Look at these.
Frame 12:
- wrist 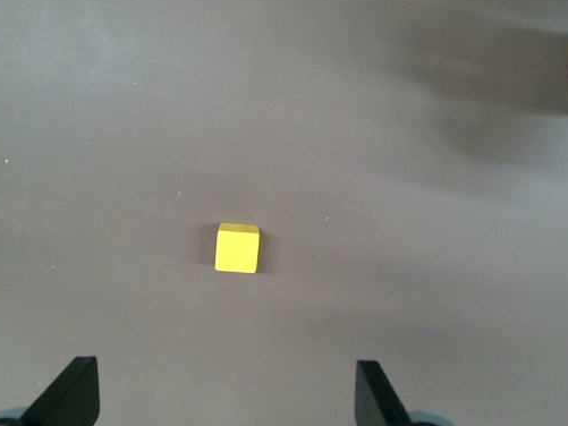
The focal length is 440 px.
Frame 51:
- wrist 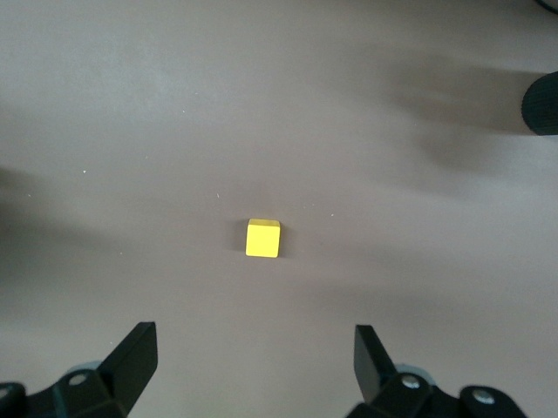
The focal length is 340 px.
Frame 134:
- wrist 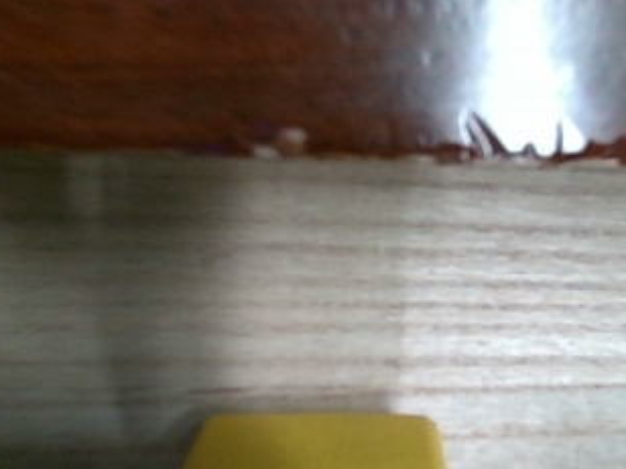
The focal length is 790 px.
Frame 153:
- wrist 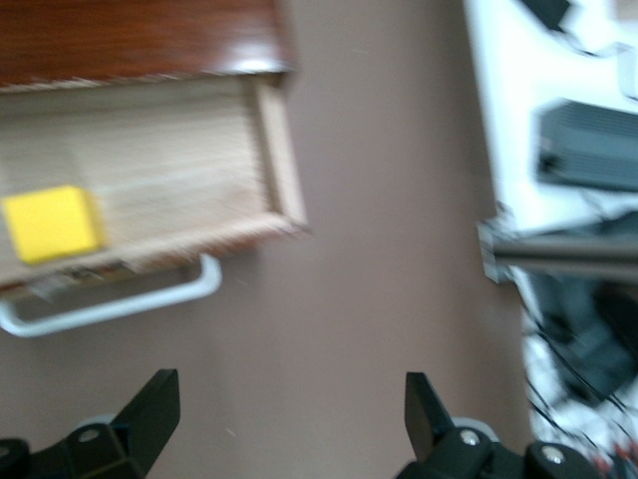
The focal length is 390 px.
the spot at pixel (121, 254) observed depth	0.30 metres
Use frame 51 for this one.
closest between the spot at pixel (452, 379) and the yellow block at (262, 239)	the yellow block at (262, 239)
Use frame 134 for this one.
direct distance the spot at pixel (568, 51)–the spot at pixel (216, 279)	0.10 metres
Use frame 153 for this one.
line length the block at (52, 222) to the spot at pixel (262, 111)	0.18 metres
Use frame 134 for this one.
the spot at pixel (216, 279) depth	0.17 metres
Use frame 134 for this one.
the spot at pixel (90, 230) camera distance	0.17 metres
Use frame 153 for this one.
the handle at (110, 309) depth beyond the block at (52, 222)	0.07 metres
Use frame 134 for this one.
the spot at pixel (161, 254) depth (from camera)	0.17 metres
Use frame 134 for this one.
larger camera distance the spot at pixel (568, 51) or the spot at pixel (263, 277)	the spot at pixel (263, 277)
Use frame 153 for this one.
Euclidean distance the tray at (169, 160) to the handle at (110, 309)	0.15 metres
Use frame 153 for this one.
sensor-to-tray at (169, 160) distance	0.34 metres
